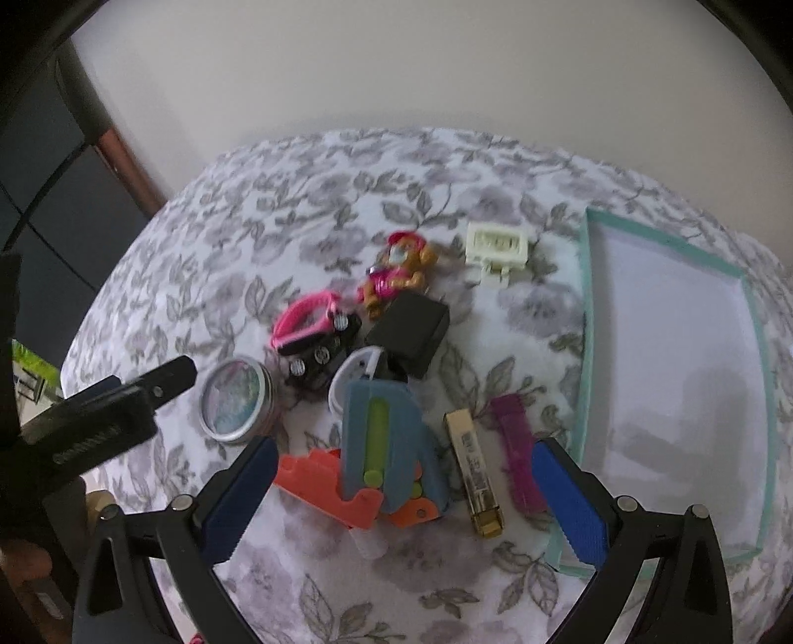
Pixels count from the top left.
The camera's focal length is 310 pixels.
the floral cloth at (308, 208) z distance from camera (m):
0.338
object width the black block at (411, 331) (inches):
1.8
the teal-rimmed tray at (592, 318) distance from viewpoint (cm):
17.7
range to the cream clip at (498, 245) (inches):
9.2
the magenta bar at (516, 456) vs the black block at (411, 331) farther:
black block
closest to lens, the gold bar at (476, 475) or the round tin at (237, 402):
gold bar
